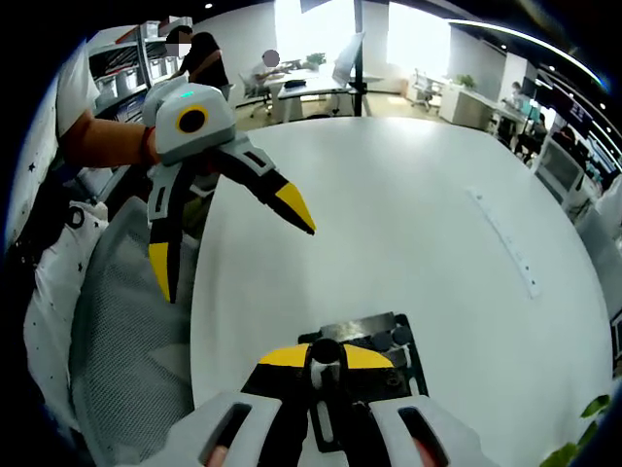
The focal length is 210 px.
Q1. Quick one: the vise seen at (389,336) or the dark rubber stopper seen at (323,351), which is farther out from the camera?
A1. The vise

Q2. Where along the depth axis is the spot at pixel (301,116), counting from the camera?
A2. 246.3 centimeters

Q3. Kindly provide the distance between the spot at pixel (469,340) and the vise seen at (389,336).
A3. 15.3 centimeters

Q4. Which is at a greater distance from the camera, the spot at pixel (205,335) or the spot at pixel (218,148)?
A4. The spot at pixel (205,335)

